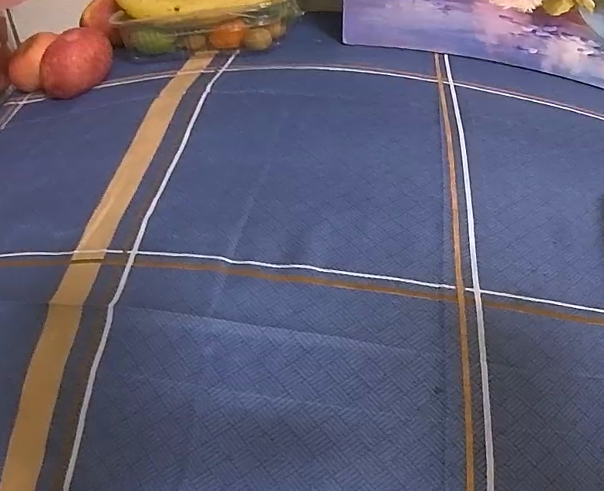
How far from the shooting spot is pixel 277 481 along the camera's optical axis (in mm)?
188

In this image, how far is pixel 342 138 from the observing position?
34.1 centimetres

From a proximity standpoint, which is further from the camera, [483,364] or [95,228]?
[95,228]

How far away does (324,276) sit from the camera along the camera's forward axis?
260 mm

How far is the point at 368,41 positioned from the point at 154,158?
24.5 centimetres

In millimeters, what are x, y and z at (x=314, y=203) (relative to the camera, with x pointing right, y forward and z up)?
(7, 298, 27)

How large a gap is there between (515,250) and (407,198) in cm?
7.5

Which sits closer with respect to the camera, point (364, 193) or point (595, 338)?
point (595, 338)

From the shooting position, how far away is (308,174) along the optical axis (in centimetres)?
31.6

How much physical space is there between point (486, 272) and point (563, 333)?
56 mm

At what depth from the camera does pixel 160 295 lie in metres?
0.26

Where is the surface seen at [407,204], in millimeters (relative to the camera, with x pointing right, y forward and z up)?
(65, 294, 28)

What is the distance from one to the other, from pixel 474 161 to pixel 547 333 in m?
0.14

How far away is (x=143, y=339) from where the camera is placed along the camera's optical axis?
24.1 centimetres

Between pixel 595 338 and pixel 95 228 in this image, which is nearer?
pixel 595 338

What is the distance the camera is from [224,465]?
0.19 metres

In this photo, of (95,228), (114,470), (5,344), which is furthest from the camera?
(95,228)

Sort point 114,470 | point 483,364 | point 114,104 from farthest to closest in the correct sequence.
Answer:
point 114,104, point 483,364, point 114,470

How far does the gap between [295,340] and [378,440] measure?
6.6cm

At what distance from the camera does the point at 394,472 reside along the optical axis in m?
0.19

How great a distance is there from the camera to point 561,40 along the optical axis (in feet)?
1.31

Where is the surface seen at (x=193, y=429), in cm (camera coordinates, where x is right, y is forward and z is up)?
(-5.3, 20.7, -8.4)

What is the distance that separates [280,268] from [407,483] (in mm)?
135
